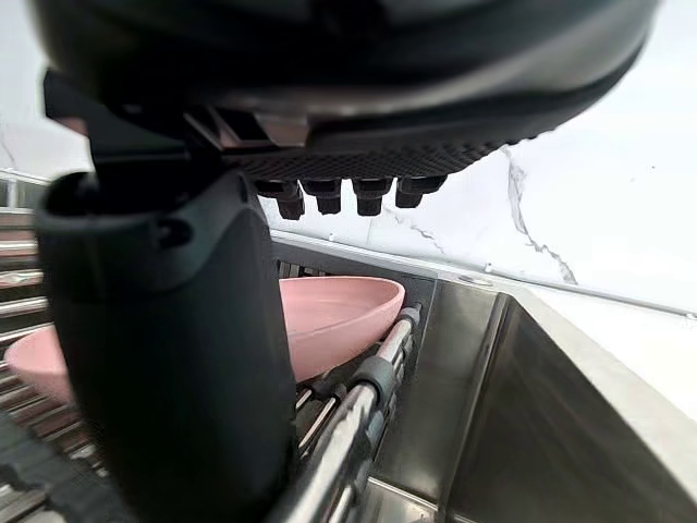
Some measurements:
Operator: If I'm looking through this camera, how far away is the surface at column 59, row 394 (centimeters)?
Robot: 11.2 cm
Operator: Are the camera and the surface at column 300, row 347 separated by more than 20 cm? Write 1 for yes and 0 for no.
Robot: 0
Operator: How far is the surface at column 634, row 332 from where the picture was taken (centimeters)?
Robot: 31.3 cm
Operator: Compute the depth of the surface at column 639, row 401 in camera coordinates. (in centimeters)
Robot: 7.4 cm
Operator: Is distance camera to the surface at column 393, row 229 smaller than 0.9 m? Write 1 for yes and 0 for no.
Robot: 1
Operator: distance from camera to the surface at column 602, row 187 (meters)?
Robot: 0.348 m
